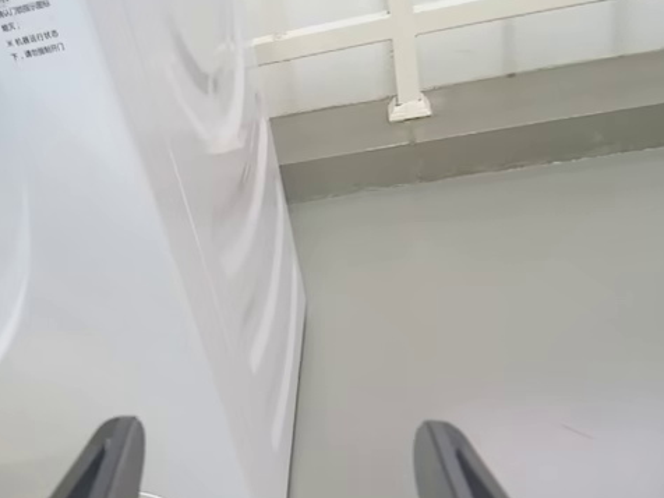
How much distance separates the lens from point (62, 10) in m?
0.323

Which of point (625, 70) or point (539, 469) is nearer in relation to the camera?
point (539, 469)

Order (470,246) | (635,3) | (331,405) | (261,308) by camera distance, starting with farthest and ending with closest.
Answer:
(635,3) > (470,246) > (331,405) > (261,308)

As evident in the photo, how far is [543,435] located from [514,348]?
5.51 inches

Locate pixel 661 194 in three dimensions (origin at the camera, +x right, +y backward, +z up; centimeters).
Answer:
(45.5, -100.7, 7.2)

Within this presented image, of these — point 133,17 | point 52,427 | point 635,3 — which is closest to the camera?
point 133,17

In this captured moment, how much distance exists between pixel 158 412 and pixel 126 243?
128 millimetres

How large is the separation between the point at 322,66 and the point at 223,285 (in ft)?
2.636

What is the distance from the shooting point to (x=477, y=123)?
114.0 cm

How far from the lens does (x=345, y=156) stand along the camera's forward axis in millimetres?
1131

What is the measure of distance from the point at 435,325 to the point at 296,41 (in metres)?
0.562

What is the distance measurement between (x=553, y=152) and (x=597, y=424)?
61.1cm

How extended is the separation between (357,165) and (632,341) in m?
0.540

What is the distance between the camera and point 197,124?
1.552ft

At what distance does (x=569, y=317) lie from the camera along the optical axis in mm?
789

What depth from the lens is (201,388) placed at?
1.415 feet

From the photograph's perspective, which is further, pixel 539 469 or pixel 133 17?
pixel 539 469

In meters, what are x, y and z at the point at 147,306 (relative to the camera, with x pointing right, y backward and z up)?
(-0.111, -0.402, -0.034)

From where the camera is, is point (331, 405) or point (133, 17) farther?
point (331, 405)

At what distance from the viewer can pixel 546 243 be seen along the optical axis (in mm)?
944

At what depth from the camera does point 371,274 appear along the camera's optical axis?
0.946m

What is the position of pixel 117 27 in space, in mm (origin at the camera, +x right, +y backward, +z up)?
(-110, -355, 114)

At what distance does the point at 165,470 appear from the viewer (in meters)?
0.469
